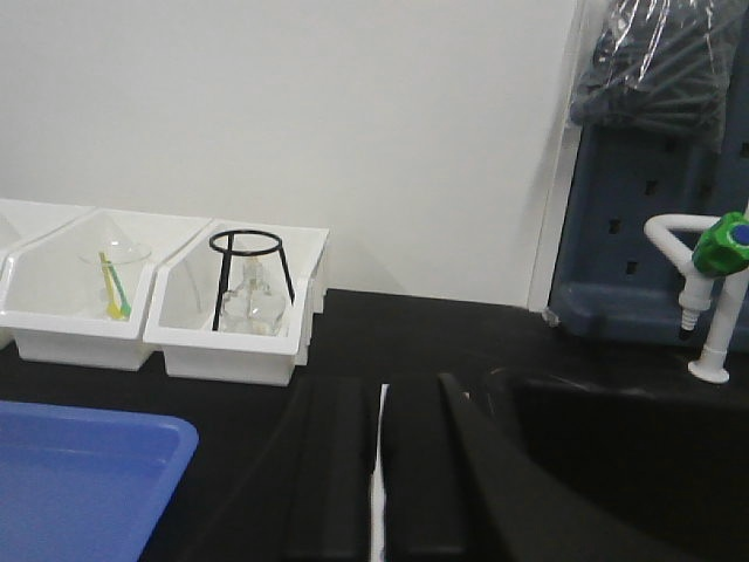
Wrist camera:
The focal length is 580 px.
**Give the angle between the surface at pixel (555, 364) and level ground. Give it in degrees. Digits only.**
0

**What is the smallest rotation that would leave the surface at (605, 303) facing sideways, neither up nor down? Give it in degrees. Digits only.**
87

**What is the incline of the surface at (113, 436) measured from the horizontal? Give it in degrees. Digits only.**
73

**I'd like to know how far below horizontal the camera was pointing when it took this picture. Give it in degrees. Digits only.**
23

